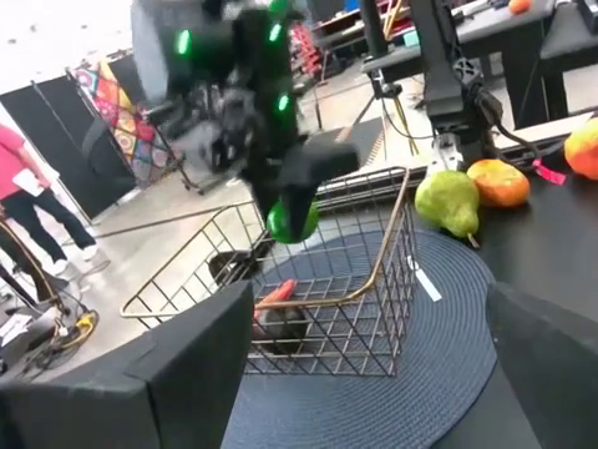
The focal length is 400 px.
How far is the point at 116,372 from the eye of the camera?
6.2 cm

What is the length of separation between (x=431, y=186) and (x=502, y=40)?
0.56m

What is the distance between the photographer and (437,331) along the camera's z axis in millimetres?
383

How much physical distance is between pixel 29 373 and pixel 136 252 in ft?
3.98

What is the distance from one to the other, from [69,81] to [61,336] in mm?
2781

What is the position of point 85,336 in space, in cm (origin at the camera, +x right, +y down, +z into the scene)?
(-135.5, 71.2, 268.0)

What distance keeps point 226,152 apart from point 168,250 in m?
3.11

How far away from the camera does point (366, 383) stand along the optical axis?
36.8 cm

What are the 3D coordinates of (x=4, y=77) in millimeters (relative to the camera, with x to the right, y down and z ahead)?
(-2745, -1371, 4016)

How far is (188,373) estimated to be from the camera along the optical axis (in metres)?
0.07

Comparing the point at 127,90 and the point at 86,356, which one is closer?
the point at 86,356

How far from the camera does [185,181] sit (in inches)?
174.24

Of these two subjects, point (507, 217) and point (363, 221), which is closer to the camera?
point (507, 217)

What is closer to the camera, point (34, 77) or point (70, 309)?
point (70, 309)

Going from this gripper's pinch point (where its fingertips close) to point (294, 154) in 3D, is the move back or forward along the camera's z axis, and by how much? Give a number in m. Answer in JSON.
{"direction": "forward", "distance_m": 0.233}

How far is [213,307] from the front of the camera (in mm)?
89

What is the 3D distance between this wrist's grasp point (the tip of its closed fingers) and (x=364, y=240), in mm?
474

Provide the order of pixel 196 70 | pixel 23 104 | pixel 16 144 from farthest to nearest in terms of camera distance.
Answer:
1. pixel 23 104
2. pixel 16 144
3. pixel 196 70

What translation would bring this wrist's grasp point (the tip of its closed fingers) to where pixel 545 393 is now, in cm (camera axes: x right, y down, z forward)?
(3.0, 1.4, -3.1)

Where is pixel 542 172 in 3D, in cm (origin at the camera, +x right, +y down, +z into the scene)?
(33.5, -7.1, 52.6)

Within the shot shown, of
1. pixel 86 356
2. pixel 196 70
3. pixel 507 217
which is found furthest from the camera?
pixel 86 356

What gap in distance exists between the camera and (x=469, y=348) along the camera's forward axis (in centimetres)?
35.1

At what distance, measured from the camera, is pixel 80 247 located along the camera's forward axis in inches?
152.04

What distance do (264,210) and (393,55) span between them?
761 millimetres

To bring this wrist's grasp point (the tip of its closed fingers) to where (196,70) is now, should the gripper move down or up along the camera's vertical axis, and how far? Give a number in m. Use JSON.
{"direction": "up", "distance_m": 0.136}

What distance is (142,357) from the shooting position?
0.07m

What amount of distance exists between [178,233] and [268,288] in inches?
121.59
